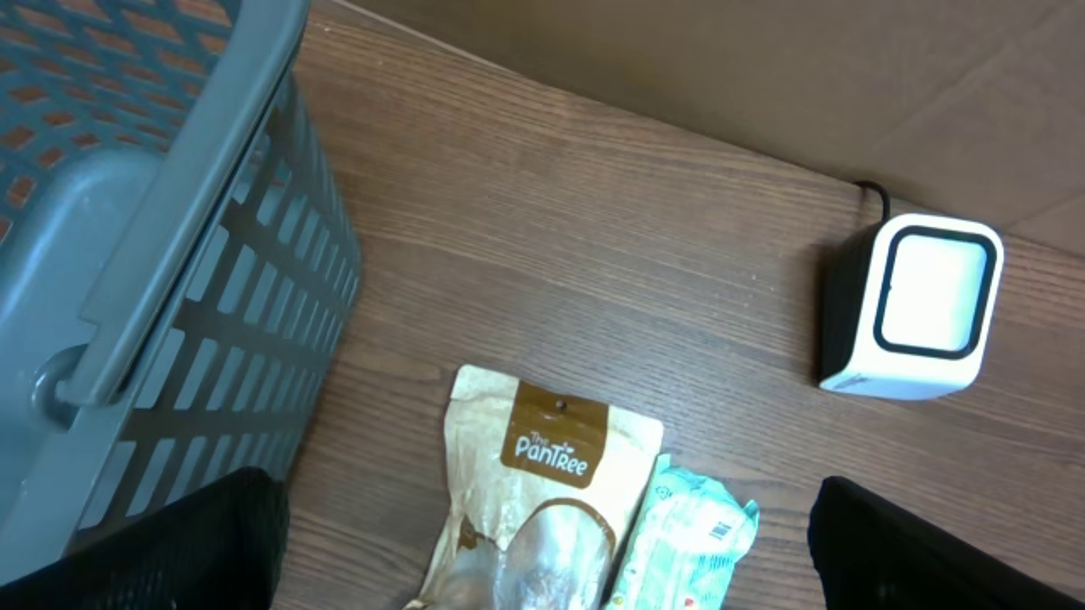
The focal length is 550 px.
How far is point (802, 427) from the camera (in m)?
0.41
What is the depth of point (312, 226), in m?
0.27
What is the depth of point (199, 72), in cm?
30.4
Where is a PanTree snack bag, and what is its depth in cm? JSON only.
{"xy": [551, 451], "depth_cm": 36.8}
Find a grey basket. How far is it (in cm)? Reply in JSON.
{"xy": [182, 255], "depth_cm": 14.9}
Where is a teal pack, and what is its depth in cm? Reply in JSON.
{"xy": [695, 531], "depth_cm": 37.3}
